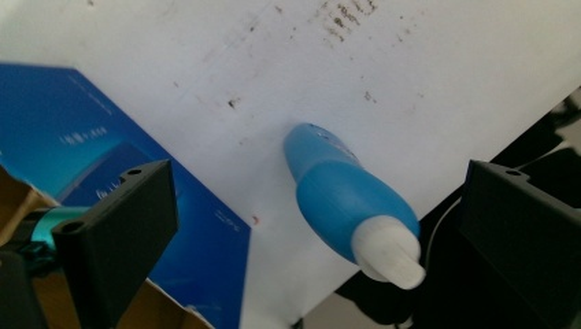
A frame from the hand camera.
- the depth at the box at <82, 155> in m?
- 0.202 m
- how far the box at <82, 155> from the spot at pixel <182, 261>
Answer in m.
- 0.100 m
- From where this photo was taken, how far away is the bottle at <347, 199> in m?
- 0.168 m
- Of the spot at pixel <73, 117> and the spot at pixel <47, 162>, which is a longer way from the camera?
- the spot at pixel <73, 117>
